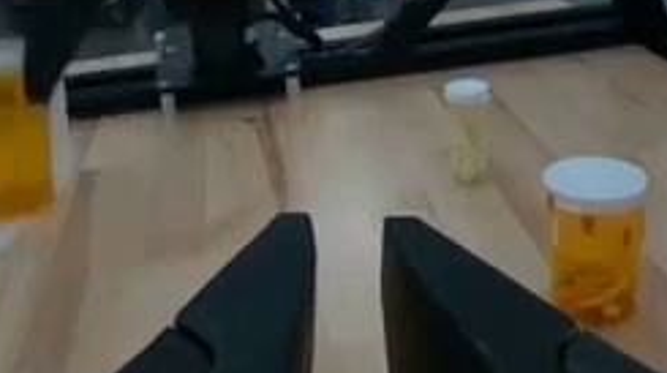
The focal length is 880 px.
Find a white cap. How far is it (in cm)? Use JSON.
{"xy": [592, 183], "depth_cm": 39.7}
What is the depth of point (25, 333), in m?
0.453
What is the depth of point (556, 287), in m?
0.417
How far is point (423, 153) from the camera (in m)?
0.608
